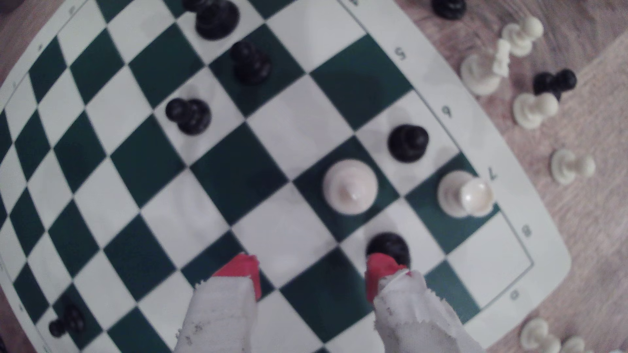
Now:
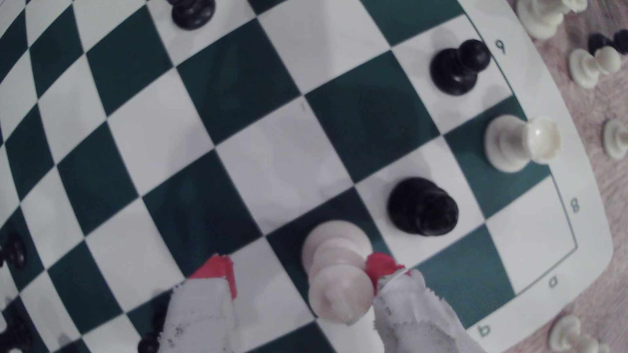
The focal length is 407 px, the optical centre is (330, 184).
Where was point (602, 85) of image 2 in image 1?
[549, 120]
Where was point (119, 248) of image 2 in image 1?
[167, 308]
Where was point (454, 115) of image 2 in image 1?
[410, 179]
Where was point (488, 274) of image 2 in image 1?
[454, 297]
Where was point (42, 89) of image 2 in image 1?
[75, 186]
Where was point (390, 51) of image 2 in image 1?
[353, 136]
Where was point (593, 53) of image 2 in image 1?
[536, 95]
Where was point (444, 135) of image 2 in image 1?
[403, 196]
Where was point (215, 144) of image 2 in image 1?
[230, 225]
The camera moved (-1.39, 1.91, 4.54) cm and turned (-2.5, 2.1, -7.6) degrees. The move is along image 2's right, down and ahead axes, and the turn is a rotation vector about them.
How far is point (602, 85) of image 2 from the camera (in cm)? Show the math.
In image 1: (549, 120)
Lens distortion: too large to triangulate
Estimated depth ≈ 13.9 cm
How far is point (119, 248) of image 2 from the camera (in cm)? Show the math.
In image 1: (167, 308)
Lens distortion: too large to triangulate
Estimated depth ≈ 14.1 cm
